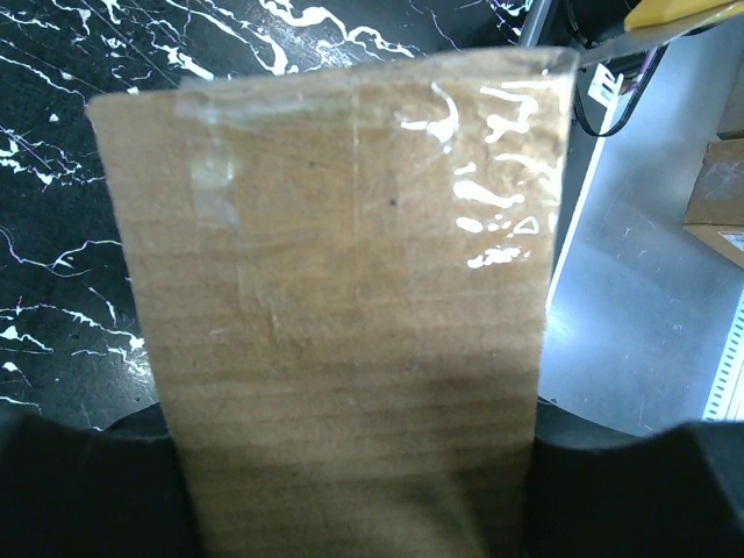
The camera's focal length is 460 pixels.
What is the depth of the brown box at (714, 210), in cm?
54.7
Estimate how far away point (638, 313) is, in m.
0.521
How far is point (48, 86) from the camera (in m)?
0.271
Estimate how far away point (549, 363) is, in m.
0.468
